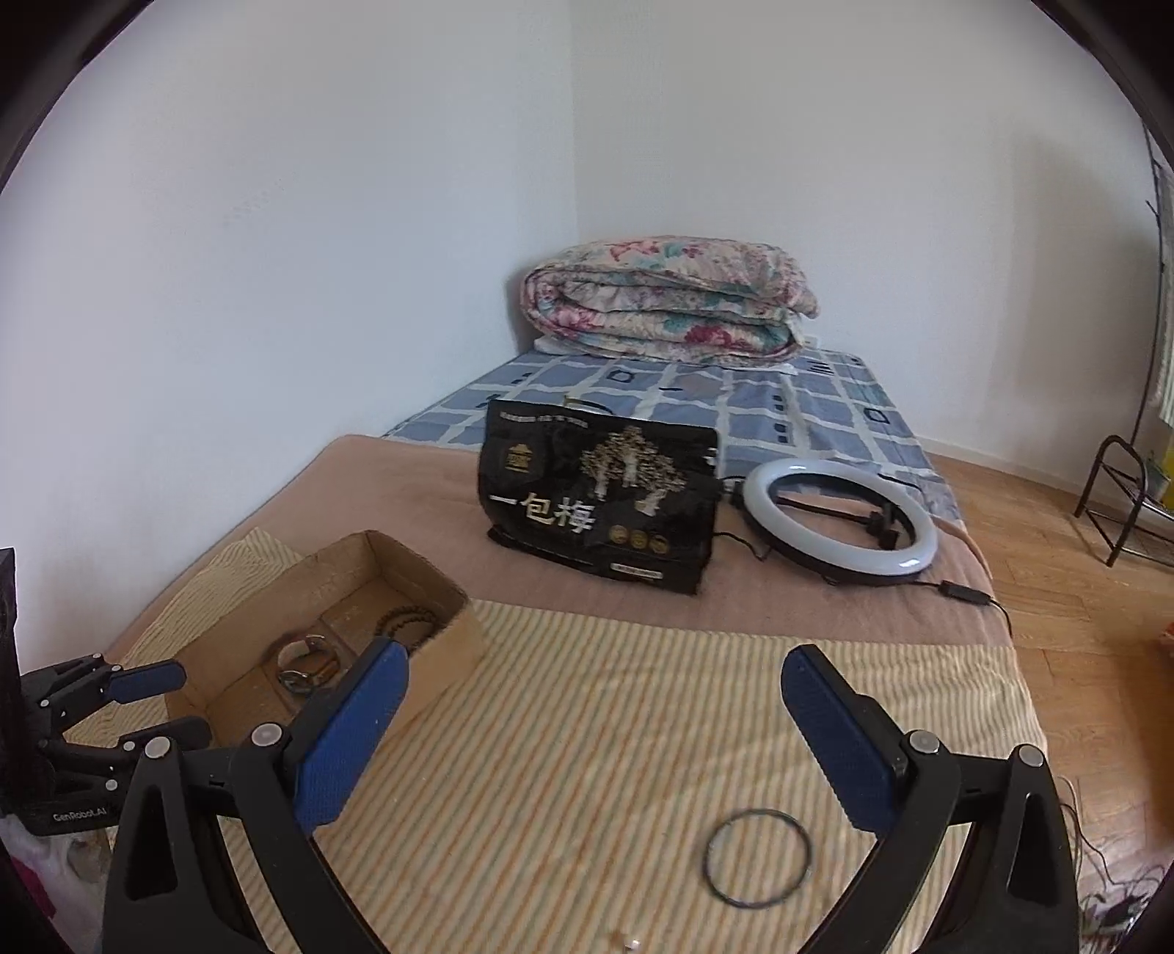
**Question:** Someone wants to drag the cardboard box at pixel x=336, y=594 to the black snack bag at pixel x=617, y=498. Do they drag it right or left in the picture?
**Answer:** right

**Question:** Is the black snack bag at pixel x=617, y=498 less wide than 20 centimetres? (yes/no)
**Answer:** Yes

